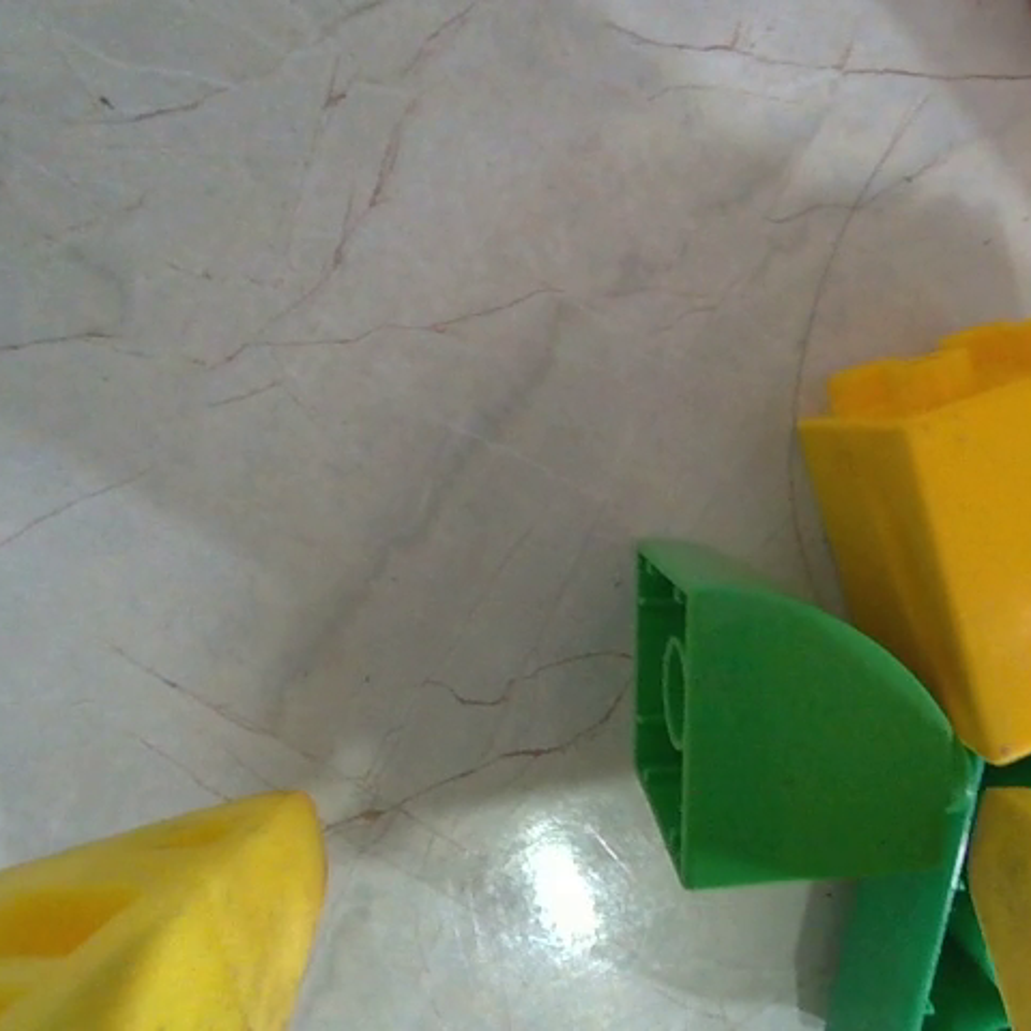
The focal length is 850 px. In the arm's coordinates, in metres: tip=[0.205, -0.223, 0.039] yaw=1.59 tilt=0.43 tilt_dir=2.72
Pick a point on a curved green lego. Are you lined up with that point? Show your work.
Curved green lego: pixel (791, 742)
Going straight down, the gripper lands at: (645, 837)
Offset right in the image ≈ 0.013 m
Offset up in the image ≈ 0.014 m
Image right, in the arm's axes = (cos(yaw), sin(yaw)) = (cos(1.59), sin(1.59)) = (-0.019, 1.000)
Image up, in the arm's axes = (-sin(yaw), cos(yaw)) = (-1.000, -0.019)
Move = offset right * image right + offset up * image up = 0.013 * (-0.019, 1.000) + 0.014 * (-1.000, -0.019) = (-0.014, 0.013) m
Goal = tip + move = (0.205, -0.223) + (-0.014, 0.013) = (0.191, -0.210) m
Length of the move = sqrt((-0.014)^2 + 0.013^2) = 0.019 m
Lined up (within 0.02 m)? 0.019 < 0.02, so yes
